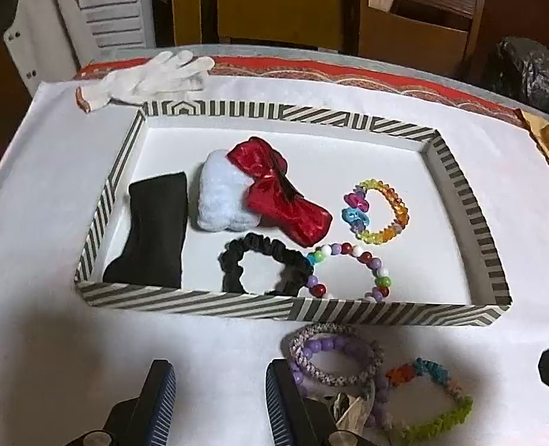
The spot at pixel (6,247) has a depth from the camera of 0.269 m.
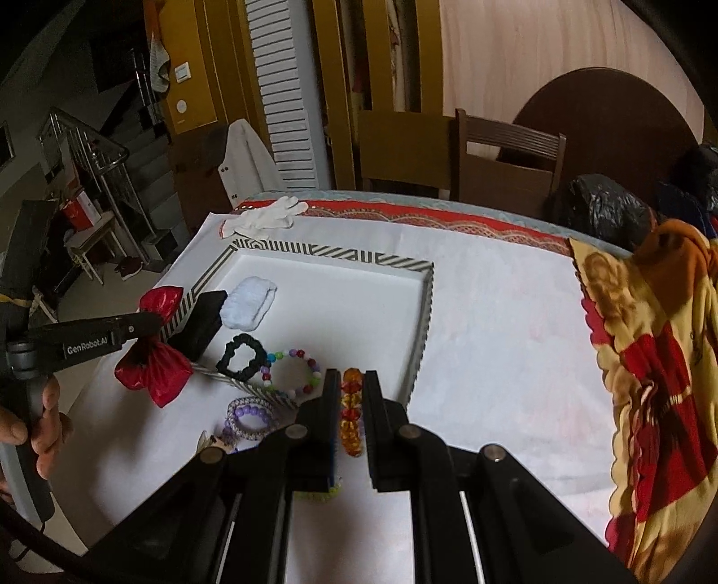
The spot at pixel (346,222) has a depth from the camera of 0.501 m.
